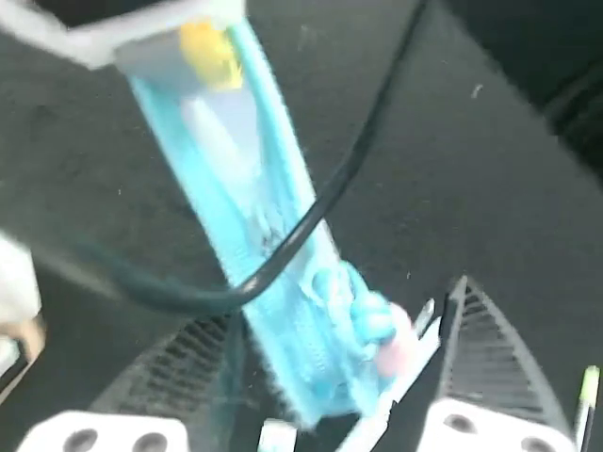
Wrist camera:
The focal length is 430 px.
For pixel (157,366) and pixel (104,159), whose distance to the camera is larger?
Pixel (104,159).
How far from the camera would you say pixel (287,66) is? Say it as you would aloud.
Forty centimetres.
In this picture, how far from the camera is pixel (15,286)? Say it as you would aloud.
Twenty centimetres.
